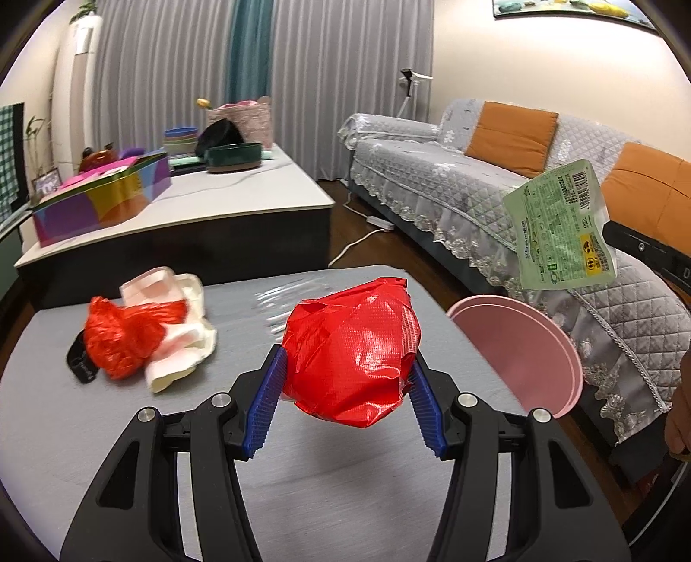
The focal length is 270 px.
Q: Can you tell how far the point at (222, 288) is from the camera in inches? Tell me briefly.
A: Close to 12.9 inches.
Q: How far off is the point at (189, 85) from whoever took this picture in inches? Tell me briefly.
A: The point at (189, 85) sits about 51.7 inches away.
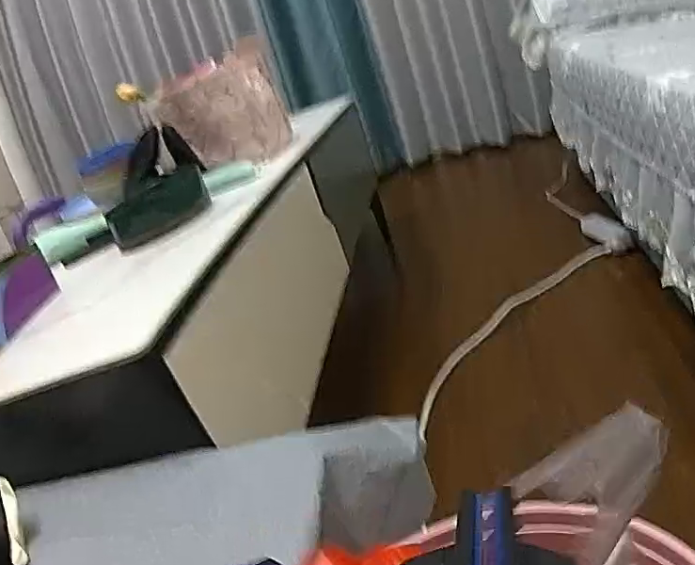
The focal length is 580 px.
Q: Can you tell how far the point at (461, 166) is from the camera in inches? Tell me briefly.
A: Close to 80.4 inches.
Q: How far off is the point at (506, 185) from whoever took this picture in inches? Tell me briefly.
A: The point at (506, 185) sits about 67.4 inches away.
